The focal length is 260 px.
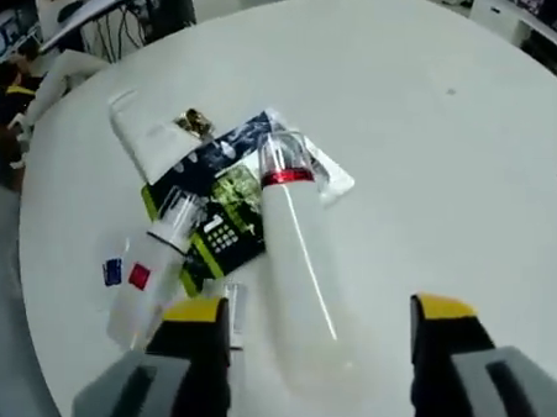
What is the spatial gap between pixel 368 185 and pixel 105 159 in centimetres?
28.2

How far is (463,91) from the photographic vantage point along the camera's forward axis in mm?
265

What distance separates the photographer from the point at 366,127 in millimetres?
237

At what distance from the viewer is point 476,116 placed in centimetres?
23.9

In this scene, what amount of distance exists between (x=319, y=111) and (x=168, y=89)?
0.686 feet

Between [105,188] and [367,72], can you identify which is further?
[367,72]

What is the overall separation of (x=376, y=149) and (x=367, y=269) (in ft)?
0.374

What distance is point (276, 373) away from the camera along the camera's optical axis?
5.58 inches

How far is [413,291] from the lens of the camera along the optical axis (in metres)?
0.157

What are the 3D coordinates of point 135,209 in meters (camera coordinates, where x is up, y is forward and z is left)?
(-0.003, 0.211, 0.132)

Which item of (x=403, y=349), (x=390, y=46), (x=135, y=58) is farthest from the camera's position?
(x=135, y=58)

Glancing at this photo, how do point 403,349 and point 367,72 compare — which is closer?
point 403,349

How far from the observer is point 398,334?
0.473ft

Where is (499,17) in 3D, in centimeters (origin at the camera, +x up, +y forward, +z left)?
(134.4, 92.6, -151.4)

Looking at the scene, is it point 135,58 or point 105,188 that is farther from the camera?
point 135,58

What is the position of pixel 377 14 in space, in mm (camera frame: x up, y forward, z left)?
(430, 422, -203)

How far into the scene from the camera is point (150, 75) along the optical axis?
33.1 cm

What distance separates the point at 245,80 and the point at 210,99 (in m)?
0.051

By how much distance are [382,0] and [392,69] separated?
17.27 inches

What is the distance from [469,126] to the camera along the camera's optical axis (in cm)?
23.1

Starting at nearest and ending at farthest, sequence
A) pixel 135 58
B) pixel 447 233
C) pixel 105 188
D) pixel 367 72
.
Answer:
pixel 447 233 < pixel 105 188 < pixel 367 72 < pixel 135 58

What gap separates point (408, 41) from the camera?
0.345 meters

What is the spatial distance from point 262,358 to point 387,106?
268 millimetres
